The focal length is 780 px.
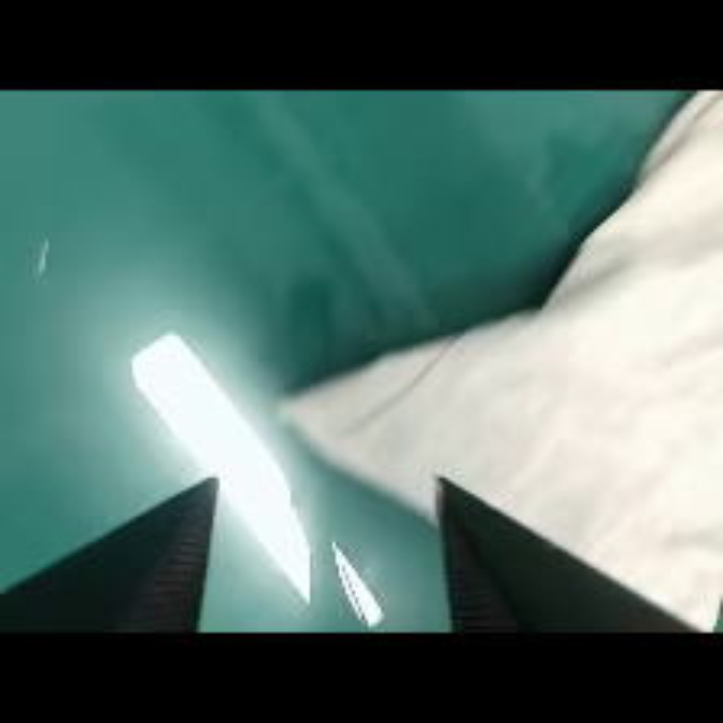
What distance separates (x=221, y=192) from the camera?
0.360 metres

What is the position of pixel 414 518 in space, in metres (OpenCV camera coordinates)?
(0.037, 0.069, 0.372)

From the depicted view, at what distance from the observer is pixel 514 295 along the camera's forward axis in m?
0.362

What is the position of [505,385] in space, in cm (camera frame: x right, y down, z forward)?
(7.5, 0.5, 34.8)

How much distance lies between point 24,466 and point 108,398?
0.168ft

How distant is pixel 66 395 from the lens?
360mm

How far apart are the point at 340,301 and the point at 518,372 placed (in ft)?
0.284

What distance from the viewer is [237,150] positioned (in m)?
0.361

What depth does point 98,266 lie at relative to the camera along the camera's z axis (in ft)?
1.180

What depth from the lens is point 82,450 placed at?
14.25 inches

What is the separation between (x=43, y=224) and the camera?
0.361 m

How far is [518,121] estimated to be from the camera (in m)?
0.356

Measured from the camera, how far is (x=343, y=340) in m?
0.360

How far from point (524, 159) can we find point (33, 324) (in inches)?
9.43

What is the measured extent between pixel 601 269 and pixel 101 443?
0.244 meters

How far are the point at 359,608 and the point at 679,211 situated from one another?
0.239 m

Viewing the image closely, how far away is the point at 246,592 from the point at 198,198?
0.188 m

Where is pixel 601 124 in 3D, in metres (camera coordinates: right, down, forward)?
(0.122, -0.115, 0.358)
